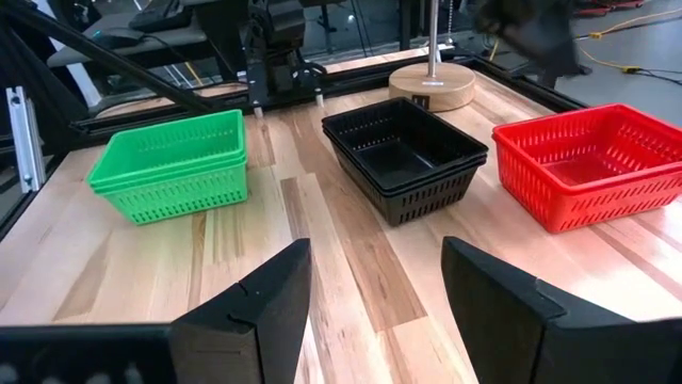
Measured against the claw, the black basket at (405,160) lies right.
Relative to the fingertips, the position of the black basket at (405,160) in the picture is higher.
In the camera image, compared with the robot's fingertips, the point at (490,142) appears higher.
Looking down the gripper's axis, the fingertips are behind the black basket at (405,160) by 30.8 cm.
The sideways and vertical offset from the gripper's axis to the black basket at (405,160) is 5.8 cm to the right and 5.4 cm down.
